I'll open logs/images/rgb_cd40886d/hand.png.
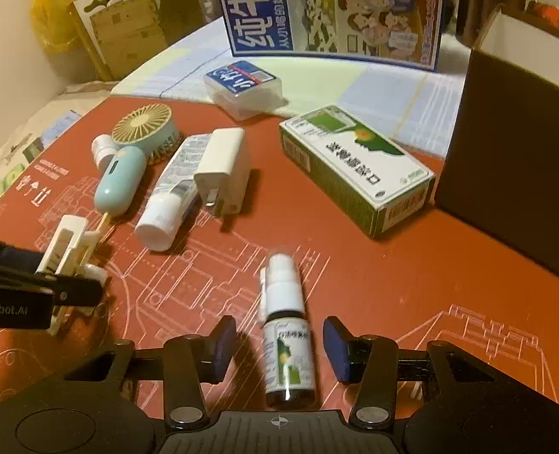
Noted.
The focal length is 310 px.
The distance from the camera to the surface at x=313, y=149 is 21.7 cm.
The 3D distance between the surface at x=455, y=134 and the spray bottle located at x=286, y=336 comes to 14.7 cm.
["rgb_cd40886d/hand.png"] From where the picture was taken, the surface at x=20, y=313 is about 10.0 cm away.
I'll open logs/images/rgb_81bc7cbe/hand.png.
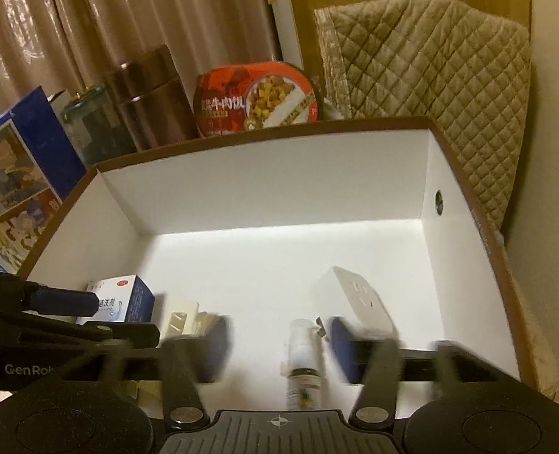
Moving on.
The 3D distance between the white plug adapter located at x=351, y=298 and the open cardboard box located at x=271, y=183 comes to 13.7 cm.
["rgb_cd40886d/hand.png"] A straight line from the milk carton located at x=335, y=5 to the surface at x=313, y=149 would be 23.0 cm long.
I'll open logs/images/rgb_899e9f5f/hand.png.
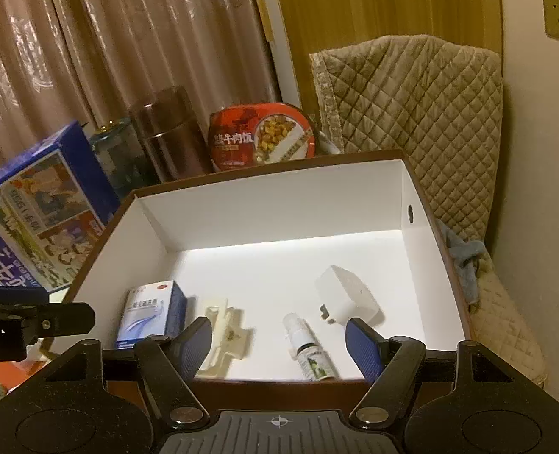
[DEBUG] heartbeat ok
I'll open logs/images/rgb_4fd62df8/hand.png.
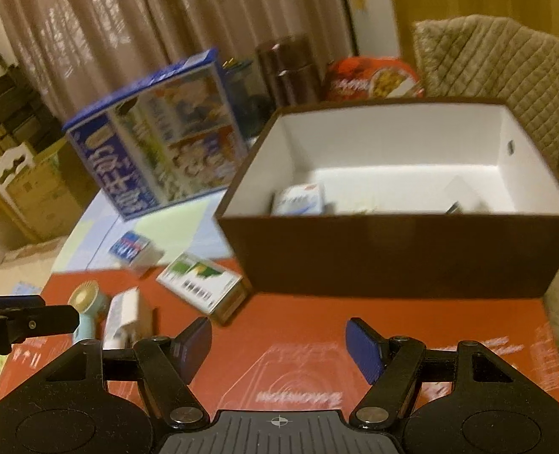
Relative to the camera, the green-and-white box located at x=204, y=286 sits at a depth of 35.8 cm.
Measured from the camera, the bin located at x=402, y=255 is 26.1 cm away.
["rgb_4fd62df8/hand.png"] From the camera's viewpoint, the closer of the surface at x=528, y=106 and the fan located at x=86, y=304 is the fan located at x=86, y=304.
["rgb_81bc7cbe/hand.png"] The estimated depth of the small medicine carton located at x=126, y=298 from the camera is 25.8 cm.
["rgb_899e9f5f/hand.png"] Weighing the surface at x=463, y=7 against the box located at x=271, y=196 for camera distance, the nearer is the box located at x=271, y=196.
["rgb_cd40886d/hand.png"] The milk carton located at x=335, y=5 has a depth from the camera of 30.5 cm.
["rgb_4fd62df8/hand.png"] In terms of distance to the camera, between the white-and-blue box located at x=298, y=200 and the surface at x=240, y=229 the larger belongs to the white-and-blue box located at x=298, y=200.
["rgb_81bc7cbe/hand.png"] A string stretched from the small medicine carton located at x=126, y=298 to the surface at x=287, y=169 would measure 18.7 cm.
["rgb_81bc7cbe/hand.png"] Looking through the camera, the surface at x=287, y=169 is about 28.5 cm away.
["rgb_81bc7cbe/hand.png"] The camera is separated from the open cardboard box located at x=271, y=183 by 29.8 cm.
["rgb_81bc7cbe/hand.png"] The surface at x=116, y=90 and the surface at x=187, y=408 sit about 46.8 cm from each other.
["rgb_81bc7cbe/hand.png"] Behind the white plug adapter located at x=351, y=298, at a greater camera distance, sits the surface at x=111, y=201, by 11.9 cm.
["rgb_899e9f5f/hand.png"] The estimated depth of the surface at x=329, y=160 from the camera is 33.8 cm.
